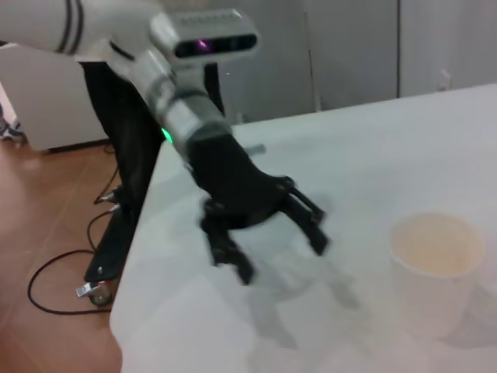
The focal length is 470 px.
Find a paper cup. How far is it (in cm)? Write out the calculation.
Pixel: (437, 250)
Opposite edges: (437, 214), (437, 337)
Size in the image = 337 - 214 = 123 px
Physical size ≈ 10.2 cm
Distance from the camera = focal length · physical size / size in the image = 470 · 10.2 / 123 = 39.0 cm
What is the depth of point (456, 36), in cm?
158.9
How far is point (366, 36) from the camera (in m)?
2.051
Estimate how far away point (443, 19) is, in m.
1.650
